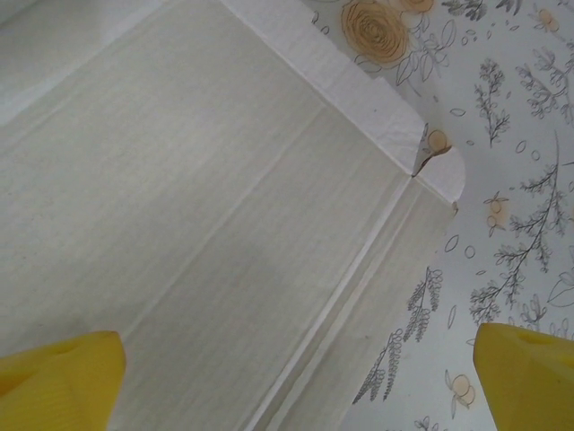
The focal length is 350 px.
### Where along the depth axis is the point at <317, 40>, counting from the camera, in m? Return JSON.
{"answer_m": 0.165}

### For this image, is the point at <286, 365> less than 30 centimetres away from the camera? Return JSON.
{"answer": true}

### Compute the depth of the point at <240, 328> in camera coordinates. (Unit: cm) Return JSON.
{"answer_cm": 12.9}

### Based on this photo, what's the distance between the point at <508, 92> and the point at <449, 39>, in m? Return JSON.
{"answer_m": 0.046}

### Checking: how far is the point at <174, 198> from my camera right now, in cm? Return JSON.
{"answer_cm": 13.1}

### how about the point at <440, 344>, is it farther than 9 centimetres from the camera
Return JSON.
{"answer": true}

